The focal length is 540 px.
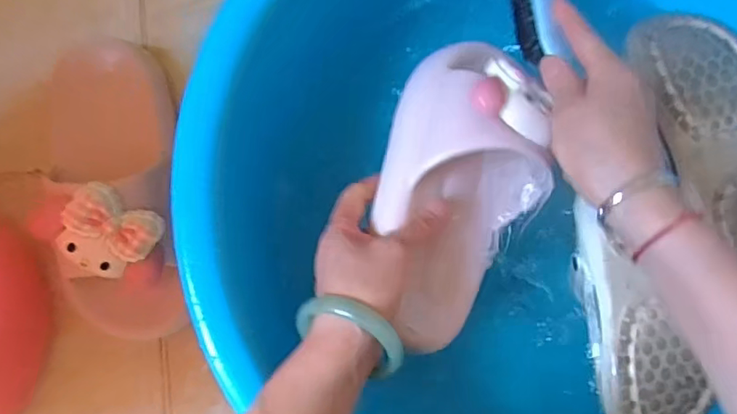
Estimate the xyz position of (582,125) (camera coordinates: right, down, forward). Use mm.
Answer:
(124, -47, 304)

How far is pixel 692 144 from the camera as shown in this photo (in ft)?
1.329

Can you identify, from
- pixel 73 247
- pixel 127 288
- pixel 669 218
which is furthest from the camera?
pixel 127 288

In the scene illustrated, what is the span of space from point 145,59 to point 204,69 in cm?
20.1

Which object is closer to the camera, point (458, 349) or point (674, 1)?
point (458, 349)

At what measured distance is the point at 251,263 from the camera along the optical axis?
36.5 cm

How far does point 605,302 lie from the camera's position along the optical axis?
392 millimetres

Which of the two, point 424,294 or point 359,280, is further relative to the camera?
point 424,294

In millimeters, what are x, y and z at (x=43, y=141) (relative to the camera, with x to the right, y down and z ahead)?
(-275, -55, 509)

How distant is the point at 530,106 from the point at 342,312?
0.613 feet

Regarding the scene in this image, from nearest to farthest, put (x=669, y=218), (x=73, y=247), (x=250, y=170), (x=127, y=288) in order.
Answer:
(x=669, y=218), (x=250, y=170), (x=73, y=247), (x=127, y=288)

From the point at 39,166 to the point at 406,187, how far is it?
0.323 m

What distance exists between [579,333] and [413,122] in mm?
212

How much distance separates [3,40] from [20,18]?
2.5 cm

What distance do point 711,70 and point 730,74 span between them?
0.016 m

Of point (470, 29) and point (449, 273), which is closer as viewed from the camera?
point (449, 273)

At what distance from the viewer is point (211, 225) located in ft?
1.093

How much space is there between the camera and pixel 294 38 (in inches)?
15.56

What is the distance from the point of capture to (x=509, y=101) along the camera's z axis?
0.363 m

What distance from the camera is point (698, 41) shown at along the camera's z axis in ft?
1.342

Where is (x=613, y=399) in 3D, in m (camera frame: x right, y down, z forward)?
(0.182, 0.144, 0.379)

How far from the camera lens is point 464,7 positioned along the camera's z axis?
47.3 cm

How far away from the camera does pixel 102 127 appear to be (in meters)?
0.515
